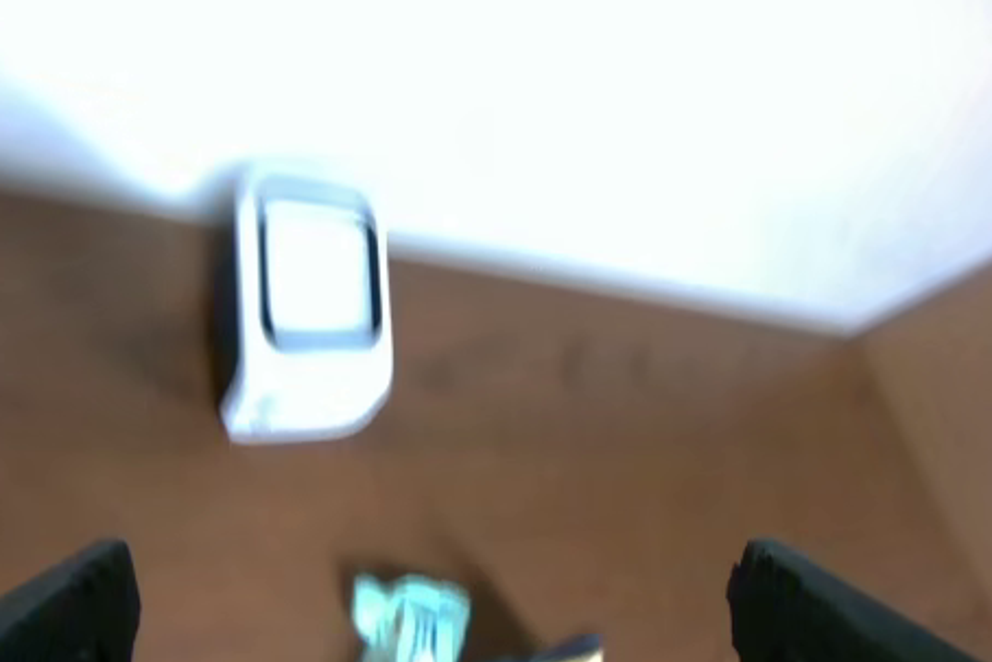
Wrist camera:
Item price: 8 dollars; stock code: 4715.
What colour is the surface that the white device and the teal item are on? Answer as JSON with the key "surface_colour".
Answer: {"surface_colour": "brown"}
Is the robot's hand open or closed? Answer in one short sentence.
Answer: It is open.
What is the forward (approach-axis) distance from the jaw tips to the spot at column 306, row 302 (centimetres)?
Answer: 24.8 centimetres
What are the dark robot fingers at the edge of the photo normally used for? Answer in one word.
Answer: Grasping
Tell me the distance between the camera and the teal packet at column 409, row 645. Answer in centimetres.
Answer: 33.8 centimetres
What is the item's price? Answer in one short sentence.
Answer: The item's price is 8 dollars.
